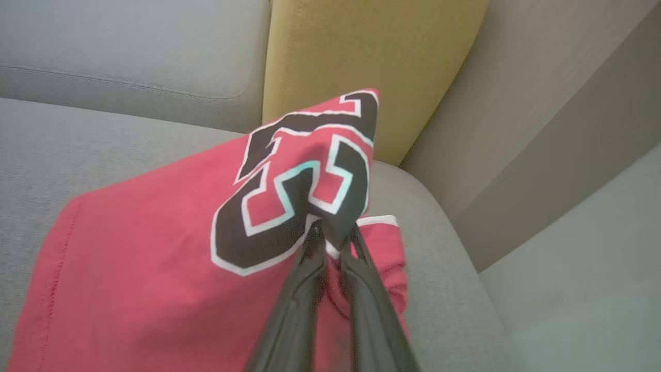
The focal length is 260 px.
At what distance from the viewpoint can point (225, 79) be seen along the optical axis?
1.620 feet

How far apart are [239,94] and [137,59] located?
0.595ft

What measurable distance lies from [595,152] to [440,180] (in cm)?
20.8

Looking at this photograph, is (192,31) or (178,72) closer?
(178,72)

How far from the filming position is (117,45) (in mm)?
442

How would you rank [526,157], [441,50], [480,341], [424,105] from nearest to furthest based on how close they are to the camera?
[480,341] < [526,157] < [441,50] < [424,105]

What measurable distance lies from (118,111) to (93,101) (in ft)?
0.128

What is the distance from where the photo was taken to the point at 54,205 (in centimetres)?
19.7

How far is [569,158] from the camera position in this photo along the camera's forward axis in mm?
318

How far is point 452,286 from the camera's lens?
28.6 cm

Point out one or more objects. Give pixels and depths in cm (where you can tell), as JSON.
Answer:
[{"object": "grey cushion", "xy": [77, 155], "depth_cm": 24.0}, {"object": "red garment", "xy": [144, 258]}]

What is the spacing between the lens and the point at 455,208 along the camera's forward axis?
42.7 centimetres

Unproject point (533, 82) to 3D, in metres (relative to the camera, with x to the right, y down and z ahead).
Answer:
(0.259, -0.159, 0.315)

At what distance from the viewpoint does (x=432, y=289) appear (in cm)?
27.5

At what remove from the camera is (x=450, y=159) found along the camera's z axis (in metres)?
0.448

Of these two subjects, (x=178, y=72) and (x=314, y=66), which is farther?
(x=178, y=72)

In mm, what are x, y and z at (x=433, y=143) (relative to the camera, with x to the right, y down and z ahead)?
(199, -122, 495)
